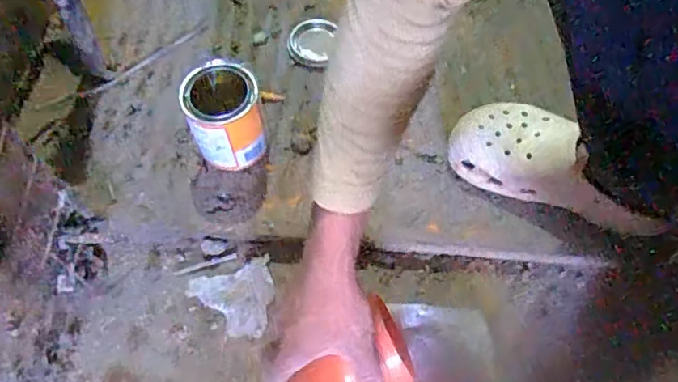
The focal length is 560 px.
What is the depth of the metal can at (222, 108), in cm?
62.3
